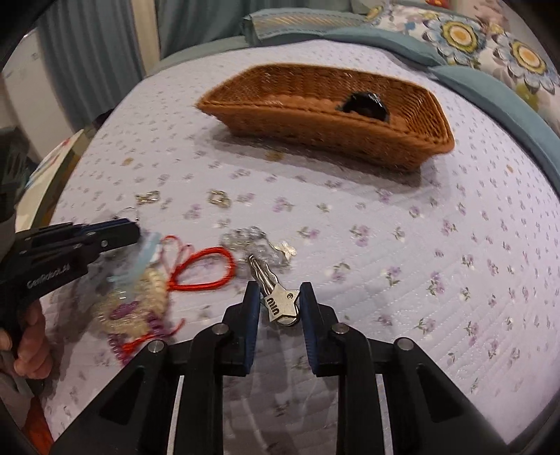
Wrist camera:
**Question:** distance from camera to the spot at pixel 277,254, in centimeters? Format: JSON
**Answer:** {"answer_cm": 15.6}

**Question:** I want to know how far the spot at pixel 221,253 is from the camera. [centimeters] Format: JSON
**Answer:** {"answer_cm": 15.8}

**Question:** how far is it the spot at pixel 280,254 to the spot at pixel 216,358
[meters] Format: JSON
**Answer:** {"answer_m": 0.100}

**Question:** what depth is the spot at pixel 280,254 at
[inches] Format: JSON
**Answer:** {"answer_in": 6.2}

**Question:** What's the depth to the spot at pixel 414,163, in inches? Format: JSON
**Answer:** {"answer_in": 6.9}

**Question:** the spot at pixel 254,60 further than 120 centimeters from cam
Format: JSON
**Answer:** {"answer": false}

